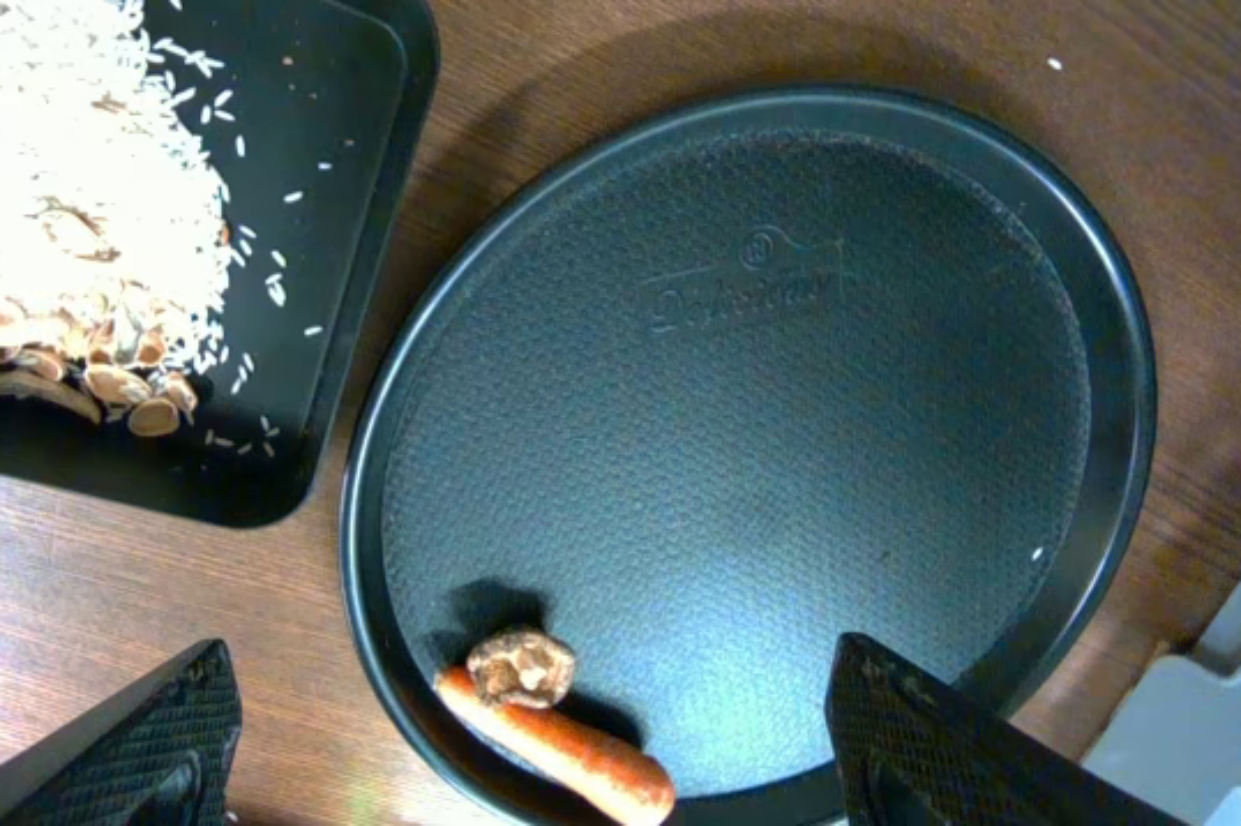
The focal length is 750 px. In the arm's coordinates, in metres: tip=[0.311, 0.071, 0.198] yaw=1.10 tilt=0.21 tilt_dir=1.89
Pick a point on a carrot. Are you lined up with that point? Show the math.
Carrot: at (591, 760)
Spot straight below the gripper: (457, 339)
Error right in the picture ≈ 0.055 m
Error up in the picture ≈ -0.190 m
Picture right, in the arm's axes = (cos(yaw), sin(yaw)) = (cos(1.10), sin(1.10)) = (0.454, 0.891)
Picture up, in the arm's axes = (-sin(yaw), cos(yaw)) = (-0.891, 0.454)
Move = error right · picture right + error up · picture up = 0.055 · (0.454, 0.891) + (-0.190) · (-0.891, 0.454) = (0.194, -0.037) m
Goal = tip + move = (0.311, 0.071) + (0.194, -0.037) = (0.505, 0.034) m
Distance to move = √(0.194² + (-0.037)²) = 0.197 m
Lined up (within 0.02 m)? 0.197 ≥ 0.02, so no
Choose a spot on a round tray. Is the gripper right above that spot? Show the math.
Round tray: at (755, 430)
Spot straight below the gripper: (457, 339)
Error right in the picture ≈ 0.128 m
Error up in the picture ≈ -0.044 m
Picture right, in the arm's axes = (cos(yaw), sin(yaw)) = (cos(1.10), sin(1.10)) = (0.454, 0.891)
Picture up, in the arm's axes = (-sin(yaw), cos(yaw)) = (-0.891, 0.454)
Move = error right · picture right + error up · picture up = 0.128 · (0.454, 0.891) + (-0.044) · (-0.891, 0.454) = (0.097, 0.094) m
Goal = tip + move = (0.311, 0.071) + (0.097, 0.094) = (0.408, 0.165) m
Distance to move = √(0.097² + 0.094²) = 0.135 m
Lined up (within 0.02 m)? 0.135 ≥ 0.02, so no
